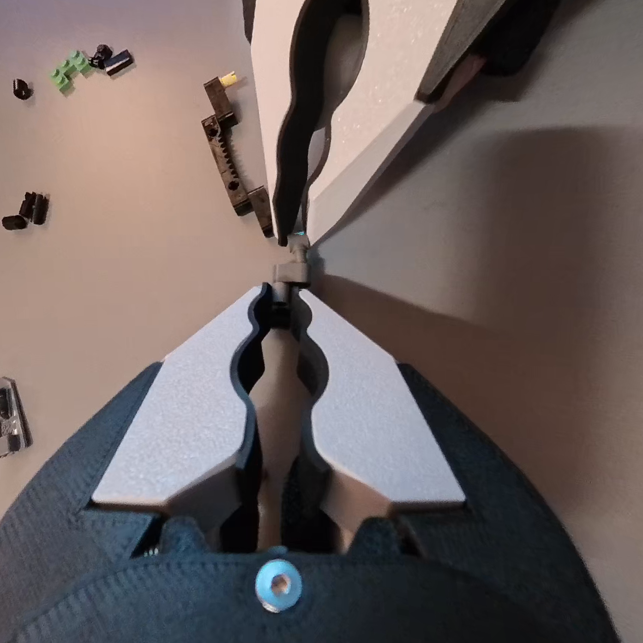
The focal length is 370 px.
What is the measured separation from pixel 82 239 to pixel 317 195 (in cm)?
13.2

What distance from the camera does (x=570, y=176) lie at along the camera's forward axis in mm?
152

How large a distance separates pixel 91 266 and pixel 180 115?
0.09 meters

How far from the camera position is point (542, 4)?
4.40 inches

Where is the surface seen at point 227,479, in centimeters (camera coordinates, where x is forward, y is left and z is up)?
(6.6, 1.8, -2.9)

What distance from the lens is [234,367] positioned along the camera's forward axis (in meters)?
0.09

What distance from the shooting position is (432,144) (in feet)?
0.54

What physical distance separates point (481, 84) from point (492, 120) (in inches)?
0.71

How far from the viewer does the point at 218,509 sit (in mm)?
68

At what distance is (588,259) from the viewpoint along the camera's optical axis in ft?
0.47

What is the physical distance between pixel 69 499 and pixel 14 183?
0.22m

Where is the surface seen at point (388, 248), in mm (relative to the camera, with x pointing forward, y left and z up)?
(155, -26, 29)

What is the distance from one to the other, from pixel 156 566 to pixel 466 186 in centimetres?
16.0

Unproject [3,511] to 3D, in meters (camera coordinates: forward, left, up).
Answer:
(0.152, 0.145, -0.086)

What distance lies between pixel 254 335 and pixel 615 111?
0.530ft

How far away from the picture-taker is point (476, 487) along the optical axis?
68mm

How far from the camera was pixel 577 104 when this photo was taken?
0.16 metres

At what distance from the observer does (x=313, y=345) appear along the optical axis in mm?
101
